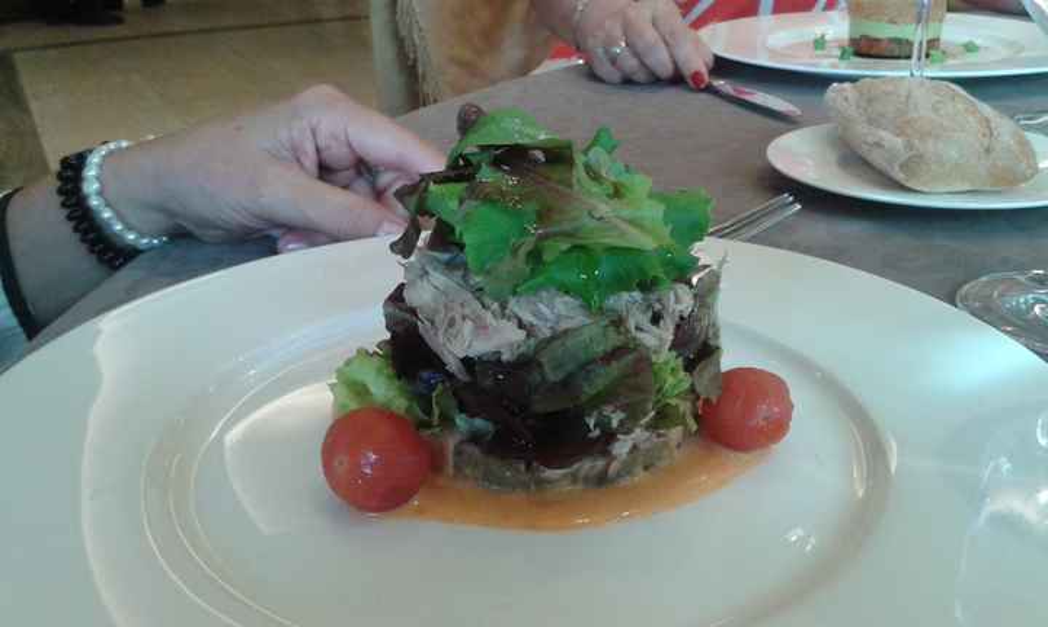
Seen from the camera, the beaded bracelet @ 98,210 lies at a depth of 58.5 cm.
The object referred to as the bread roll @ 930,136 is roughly 9.4 cm long.
